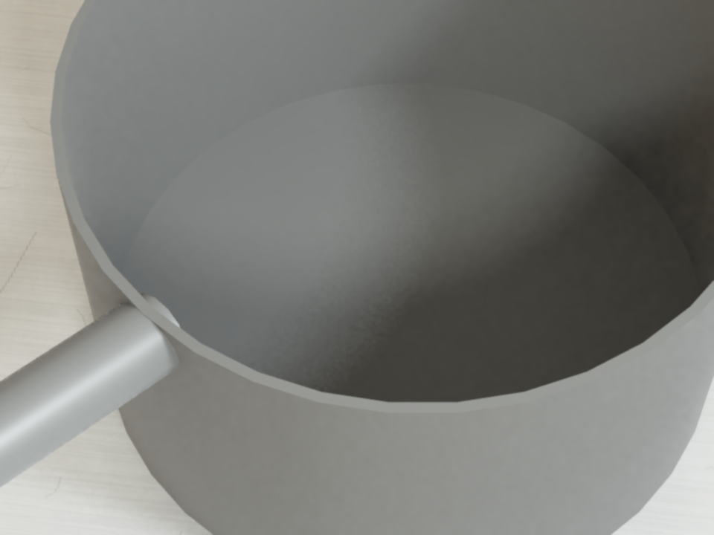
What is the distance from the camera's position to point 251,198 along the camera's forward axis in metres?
0.675

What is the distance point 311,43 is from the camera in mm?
676

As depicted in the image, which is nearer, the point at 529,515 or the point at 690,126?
the point at 529,515

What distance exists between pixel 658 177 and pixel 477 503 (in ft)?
0.538

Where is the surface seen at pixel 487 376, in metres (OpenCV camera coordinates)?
(0.041, 0.034, 0.637)

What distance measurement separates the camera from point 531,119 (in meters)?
0.693

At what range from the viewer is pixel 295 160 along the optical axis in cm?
68.4

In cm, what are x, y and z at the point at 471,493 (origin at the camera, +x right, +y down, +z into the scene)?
(3.0, 6.0, 54.2)

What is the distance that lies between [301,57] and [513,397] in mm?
211

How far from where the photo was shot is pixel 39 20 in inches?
28.48

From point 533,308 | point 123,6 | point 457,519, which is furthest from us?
point 533,308

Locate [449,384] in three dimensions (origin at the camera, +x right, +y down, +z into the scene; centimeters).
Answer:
(2.9, 3.6, 63.5)

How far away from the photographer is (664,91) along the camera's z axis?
2.094 ft

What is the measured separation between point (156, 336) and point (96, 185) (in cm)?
10.7

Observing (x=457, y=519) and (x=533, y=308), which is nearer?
(x=457, y=519)

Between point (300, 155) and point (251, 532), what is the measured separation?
149mm

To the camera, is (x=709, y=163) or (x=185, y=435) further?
(x=709, y=163)

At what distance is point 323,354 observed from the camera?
641mm

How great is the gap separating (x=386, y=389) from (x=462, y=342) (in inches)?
1.17

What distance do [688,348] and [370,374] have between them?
134 millimetres

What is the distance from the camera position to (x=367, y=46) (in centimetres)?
68.5

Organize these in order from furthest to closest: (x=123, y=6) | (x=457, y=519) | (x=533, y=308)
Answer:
(x=533, y=308), (x=123, y=6), (x=457, y=519)

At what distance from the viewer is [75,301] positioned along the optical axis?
65.7cm
